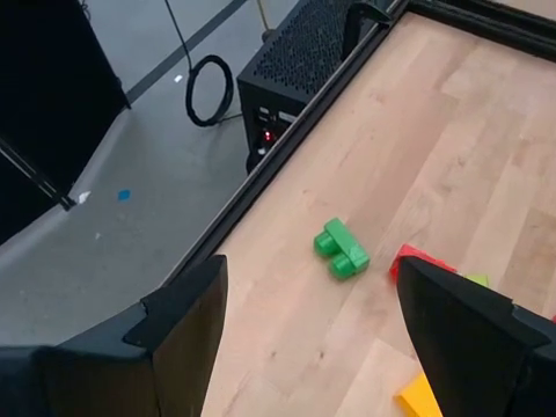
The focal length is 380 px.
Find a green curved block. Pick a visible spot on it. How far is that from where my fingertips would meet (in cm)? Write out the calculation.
Where the fingertips would meet: at (315, 278), depth ≈ 11.0 cm
Green curved block: at (336, 243), depth ≈ 42.8 cm
Ahead = object depth − fingertip depth = 42.8 − 11.0 = 31.8 cm
Right of the fingertips ≈ 5.3 cm
Down from the fingertips ≈ 1.7 cm
Total distance = √(ahead² + right² + down²) = √(31.8² + 5.3² + 1.7²) = 32.3 cm
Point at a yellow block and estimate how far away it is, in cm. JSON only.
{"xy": [415, 399], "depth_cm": 35.4}
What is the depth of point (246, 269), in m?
0.44
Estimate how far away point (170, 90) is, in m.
1.71
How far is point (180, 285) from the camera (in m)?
0.09
